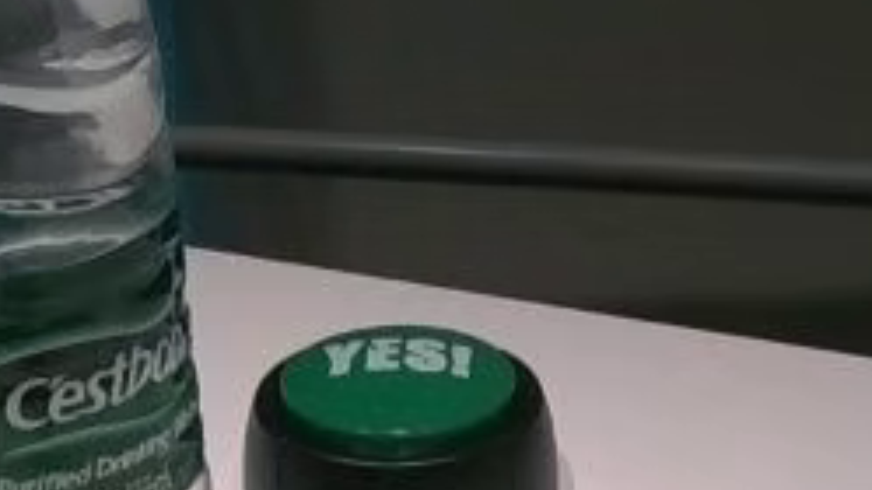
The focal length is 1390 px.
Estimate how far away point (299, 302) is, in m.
0.49
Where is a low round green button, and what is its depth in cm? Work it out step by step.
Location: (411, 439)
Edges: (243, 449), (558, 449)
Span in pixels = 558 − 243 = 315 px
Actual span ≈ 8.3 cm
Distance = focal length × actual span / span in pixels = 1390 × 8.3 / 315 = 36.6 cm
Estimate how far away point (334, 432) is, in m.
0.35
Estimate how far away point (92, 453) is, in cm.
23.1
